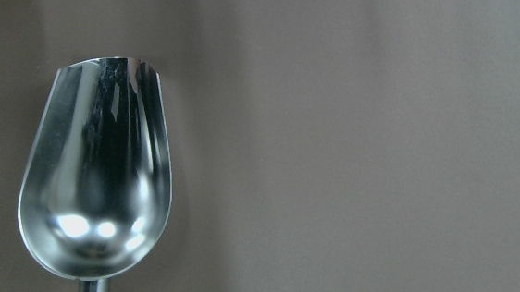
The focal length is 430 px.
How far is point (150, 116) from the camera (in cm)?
29.4
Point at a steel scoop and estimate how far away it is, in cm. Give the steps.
Location: (95, 196)
Endpoints: (75, 278), (130, 58)
Apparent size = sqrt((130 - 75)^2 + (278 - 58)^2) = 227 px
Actual size: about 14.6 cm
Distance from the camera = focal length * actual size / apparent size = 430 * 14.6 / 227 = 27.7 cm
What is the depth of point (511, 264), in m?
0.322
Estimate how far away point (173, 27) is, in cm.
31.6
